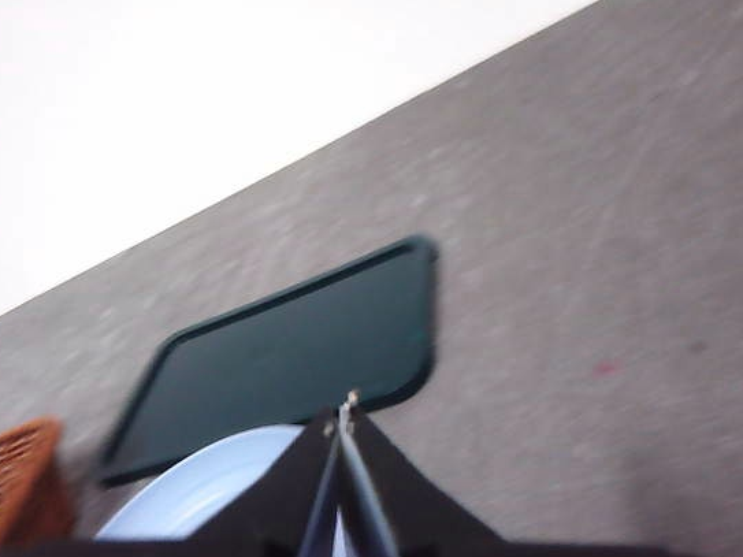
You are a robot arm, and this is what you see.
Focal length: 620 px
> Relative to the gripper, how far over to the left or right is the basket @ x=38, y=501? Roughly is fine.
Should be 18 cm to the left.
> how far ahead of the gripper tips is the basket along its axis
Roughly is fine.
Around 20 cm forward.
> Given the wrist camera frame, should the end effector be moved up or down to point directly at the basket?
Should be down.
